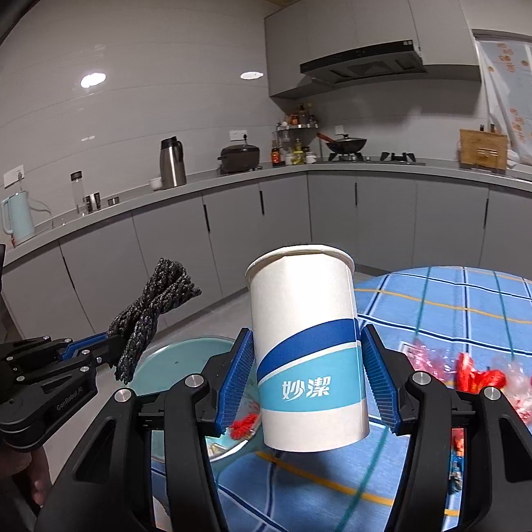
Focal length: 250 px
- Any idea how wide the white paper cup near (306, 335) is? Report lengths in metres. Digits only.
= 0.046
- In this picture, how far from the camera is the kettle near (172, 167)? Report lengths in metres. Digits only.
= 1.045
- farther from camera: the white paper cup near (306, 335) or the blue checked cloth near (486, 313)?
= blue checked cloth
